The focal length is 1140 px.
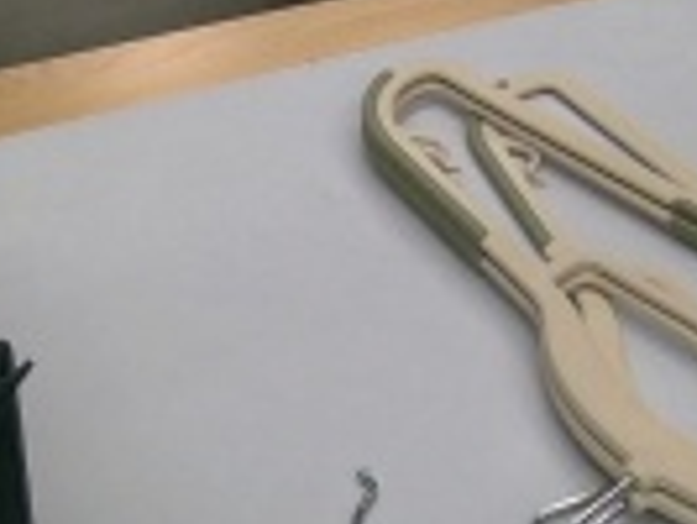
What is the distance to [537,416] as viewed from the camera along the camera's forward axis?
332mm

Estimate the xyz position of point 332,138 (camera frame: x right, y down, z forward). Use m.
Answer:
(-0.005, -0.049, 0.458)

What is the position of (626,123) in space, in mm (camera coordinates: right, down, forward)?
(116, -57, 471)

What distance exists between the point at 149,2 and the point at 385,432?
1754 mm

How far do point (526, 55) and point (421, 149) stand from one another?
0.372 feet

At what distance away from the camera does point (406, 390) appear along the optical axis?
340 millimetres

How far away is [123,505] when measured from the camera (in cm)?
30.1

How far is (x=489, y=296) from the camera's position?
0.38m

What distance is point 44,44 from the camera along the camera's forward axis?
6.009ft

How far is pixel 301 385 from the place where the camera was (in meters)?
0.34

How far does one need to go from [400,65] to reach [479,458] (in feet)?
0.73

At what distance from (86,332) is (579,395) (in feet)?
0.50

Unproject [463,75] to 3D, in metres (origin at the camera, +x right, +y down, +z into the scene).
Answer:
(0.049, -0.078, 0.484)

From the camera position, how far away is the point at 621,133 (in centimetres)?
46.6

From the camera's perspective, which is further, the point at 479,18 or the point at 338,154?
the point at 479,18

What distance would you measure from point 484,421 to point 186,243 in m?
0.13

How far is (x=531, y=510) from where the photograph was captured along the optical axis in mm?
302

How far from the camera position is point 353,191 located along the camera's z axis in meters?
0.43

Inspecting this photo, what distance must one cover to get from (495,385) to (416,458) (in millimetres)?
41
